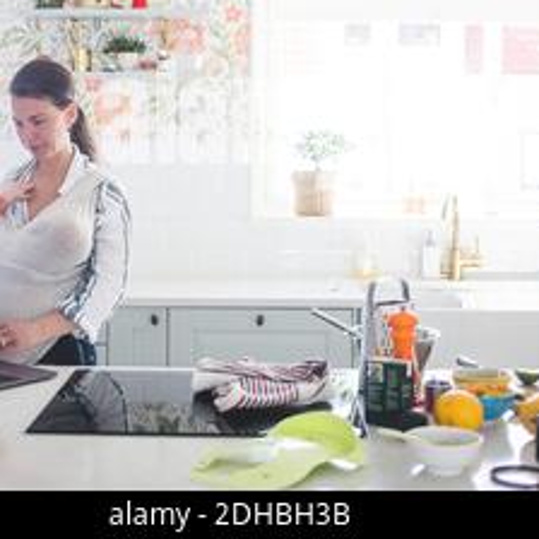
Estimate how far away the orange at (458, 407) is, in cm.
195.7
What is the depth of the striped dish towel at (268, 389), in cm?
218.9
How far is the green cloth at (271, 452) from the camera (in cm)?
175.4
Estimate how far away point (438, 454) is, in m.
1.740
